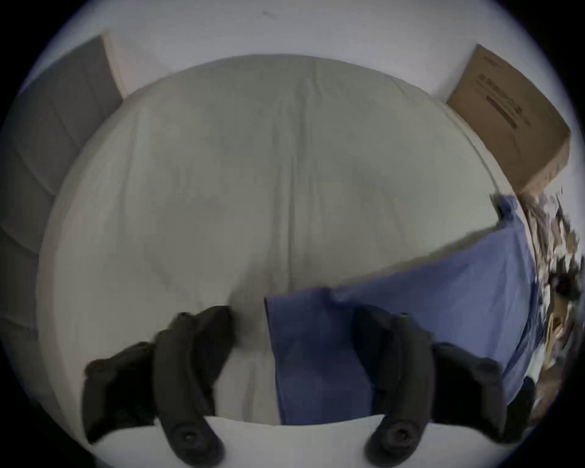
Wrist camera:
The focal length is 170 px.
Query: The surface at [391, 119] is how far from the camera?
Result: 0.209 meters
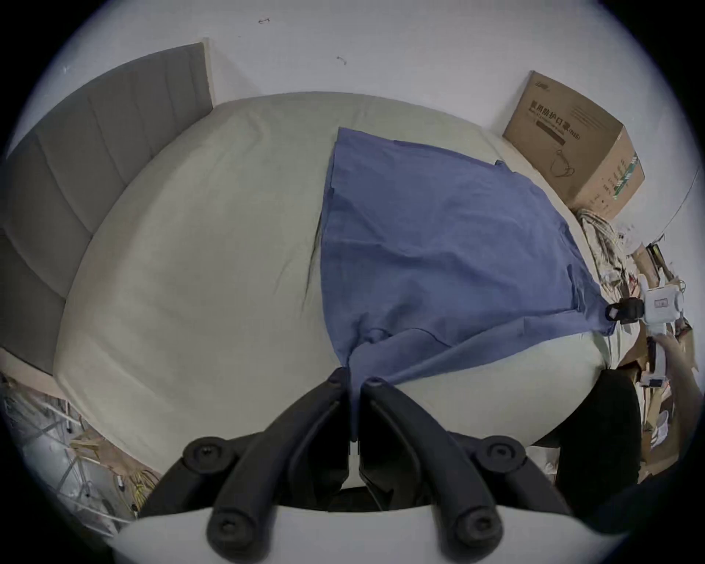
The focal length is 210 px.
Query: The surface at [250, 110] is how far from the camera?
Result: 0.486 meters
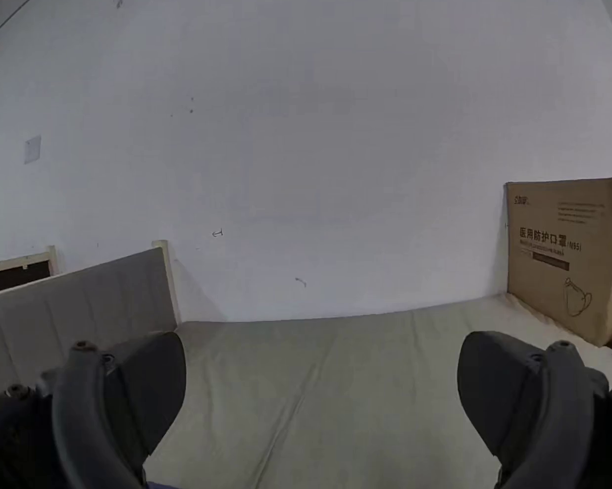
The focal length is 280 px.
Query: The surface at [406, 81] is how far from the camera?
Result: 0.979 meters
